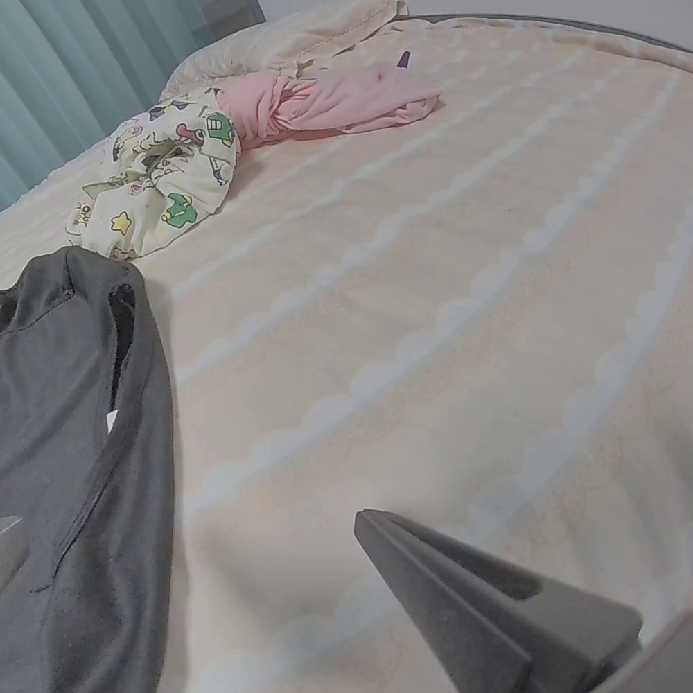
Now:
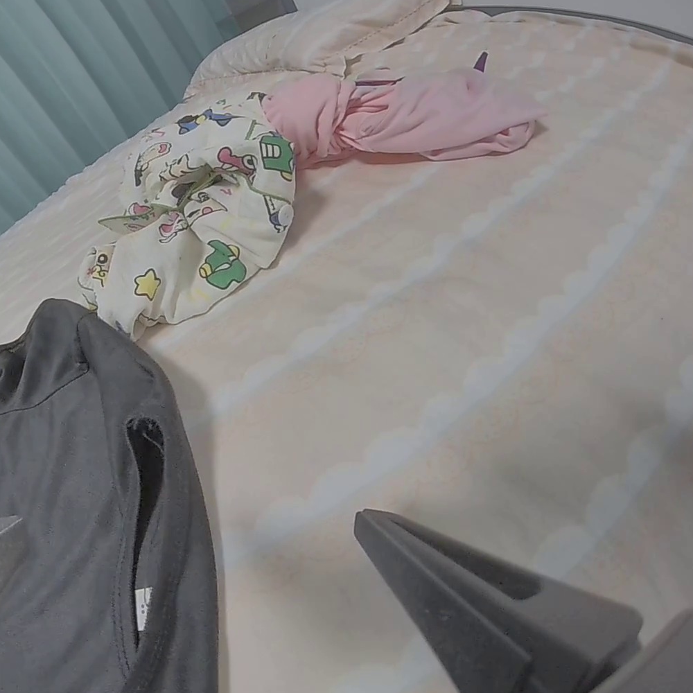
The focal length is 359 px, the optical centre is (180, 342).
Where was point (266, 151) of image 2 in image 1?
[211, 125]
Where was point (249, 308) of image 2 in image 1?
[197, 238]
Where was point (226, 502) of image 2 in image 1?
[174, 349]
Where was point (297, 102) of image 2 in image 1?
[243, 94]
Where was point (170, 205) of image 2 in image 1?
[140, 171]
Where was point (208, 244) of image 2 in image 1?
[168, 197]
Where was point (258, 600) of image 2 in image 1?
[196, 402]
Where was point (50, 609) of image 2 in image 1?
[36, 453]
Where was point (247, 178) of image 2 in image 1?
[199, 147]
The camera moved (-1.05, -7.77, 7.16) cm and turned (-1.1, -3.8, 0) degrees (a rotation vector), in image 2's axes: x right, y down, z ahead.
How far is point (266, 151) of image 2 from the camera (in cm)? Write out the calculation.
In image 1: (211, 125)
Lens distortion: too large to triangulate
Depth ~ 23.7 cm
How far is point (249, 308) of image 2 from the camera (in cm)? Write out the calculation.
In image 1: (197, 238)
Lens distortion: small
With the camera's turn undone = (197, 238) rotated by (1.1, 3.8, 0) degrees = (221, 230)
Shift in y = 230 - 308 = -78 px
Pixels from centre = 230 - 342 = -112 px
Depth = (focal length * move down - pixels from centre * move ahead) / shift = (359 * (-7.77) - (-112) * 7.16) / (-78) = (-2789.43 - (-801.92)) / (-78) = -1987.51 / (-78) = 25.5 cm
